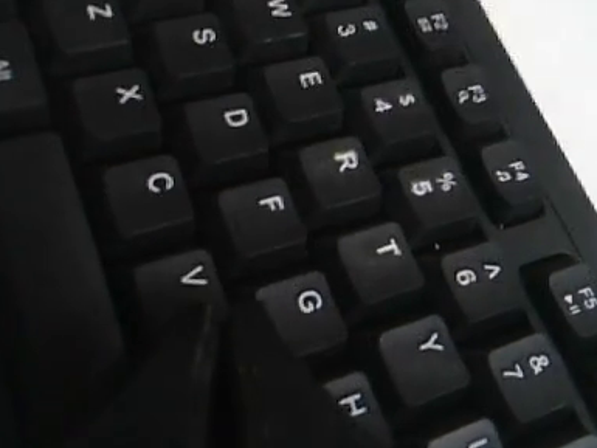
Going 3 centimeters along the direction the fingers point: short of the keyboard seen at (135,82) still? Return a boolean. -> True
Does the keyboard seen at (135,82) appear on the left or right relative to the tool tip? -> Pretty sure it's left.
